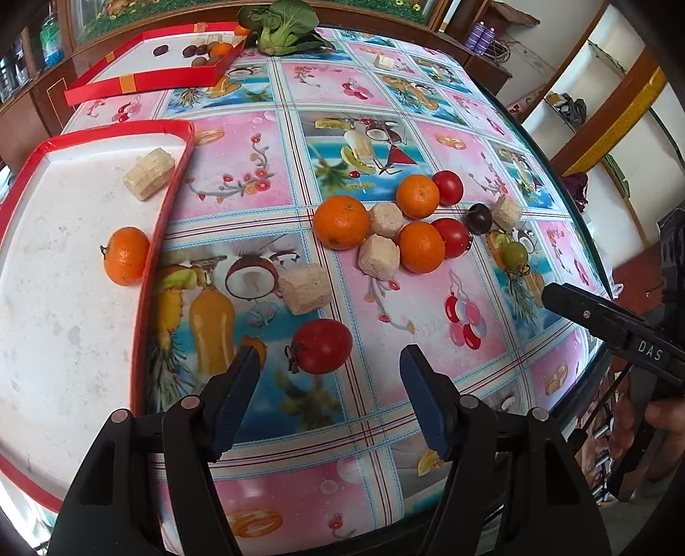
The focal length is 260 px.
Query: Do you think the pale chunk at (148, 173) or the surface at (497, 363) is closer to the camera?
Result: the pale chunk at (148, 173)
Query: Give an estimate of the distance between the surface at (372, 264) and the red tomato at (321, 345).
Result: 0.062 m
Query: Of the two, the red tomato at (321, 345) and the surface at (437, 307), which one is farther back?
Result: the surface at (437, 307)
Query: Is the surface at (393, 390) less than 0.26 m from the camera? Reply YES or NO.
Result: YES
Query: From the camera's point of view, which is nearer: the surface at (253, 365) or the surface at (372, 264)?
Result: the surface at (253, 365)
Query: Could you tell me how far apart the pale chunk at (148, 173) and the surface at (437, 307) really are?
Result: 0.232 m
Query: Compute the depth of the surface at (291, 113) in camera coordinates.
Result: 0.229 m
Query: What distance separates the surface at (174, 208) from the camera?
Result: 0.166 m
